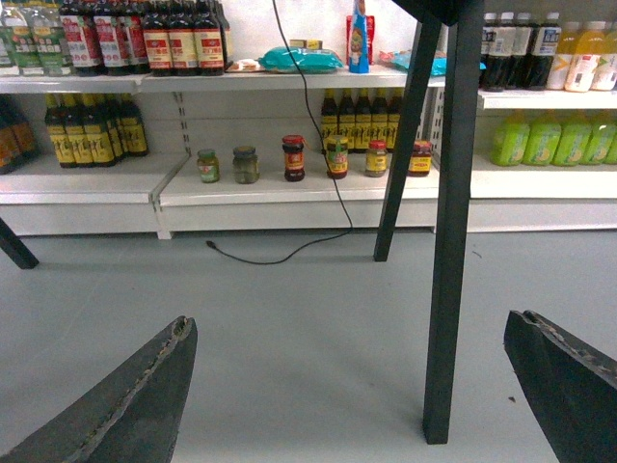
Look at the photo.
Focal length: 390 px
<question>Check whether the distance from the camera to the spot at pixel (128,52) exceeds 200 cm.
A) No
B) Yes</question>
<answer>A</answer>
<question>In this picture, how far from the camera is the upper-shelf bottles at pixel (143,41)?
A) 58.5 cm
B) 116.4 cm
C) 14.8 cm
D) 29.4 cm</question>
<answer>B</answer>
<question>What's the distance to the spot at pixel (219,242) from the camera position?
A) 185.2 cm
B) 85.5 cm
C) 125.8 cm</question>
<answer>C</answer>
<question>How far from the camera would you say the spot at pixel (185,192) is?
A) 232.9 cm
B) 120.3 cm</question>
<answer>B</answer>
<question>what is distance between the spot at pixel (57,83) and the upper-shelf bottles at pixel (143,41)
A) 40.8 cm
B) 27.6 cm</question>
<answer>B</answer>
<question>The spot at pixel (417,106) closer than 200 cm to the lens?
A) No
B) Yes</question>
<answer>B</answer>
